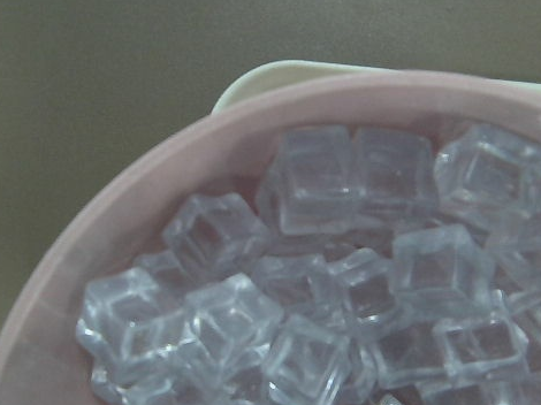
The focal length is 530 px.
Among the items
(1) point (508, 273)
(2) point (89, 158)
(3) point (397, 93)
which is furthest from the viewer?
(2) point (89, 158)

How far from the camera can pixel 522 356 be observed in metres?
0.159

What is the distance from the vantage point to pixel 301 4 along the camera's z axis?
0.743ft

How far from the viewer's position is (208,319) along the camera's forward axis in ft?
0.495

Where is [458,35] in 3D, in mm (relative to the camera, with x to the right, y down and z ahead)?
(79, -71, 230)

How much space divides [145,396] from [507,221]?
4.42 inches

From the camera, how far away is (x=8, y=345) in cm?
11.6

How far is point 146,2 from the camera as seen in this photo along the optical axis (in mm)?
223

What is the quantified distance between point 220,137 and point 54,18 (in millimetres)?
133

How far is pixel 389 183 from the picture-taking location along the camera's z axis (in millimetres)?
149

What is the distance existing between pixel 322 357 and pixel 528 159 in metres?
0.080

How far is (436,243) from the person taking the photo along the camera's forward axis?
15.6 centimetres

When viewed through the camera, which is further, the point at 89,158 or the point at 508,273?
the point at 89,158

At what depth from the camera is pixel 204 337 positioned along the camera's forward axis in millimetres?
150

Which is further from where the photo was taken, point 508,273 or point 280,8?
point 280,8

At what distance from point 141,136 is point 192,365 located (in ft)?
0.352

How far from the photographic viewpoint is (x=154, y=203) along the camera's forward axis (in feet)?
0.465

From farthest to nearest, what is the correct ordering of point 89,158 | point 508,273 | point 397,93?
point 89,158
point 508,273
point 397,93

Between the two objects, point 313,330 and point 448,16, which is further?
point 448,16

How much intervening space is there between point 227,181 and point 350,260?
4.5cm

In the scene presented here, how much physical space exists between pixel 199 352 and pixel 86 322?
33 millimetres

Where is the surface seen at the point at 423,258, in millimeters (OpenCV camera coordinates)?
(44, 16, 157)

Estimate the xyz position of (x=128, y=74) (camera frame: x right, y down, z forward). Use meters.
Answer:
(-0.059, -0.054, 0.221)
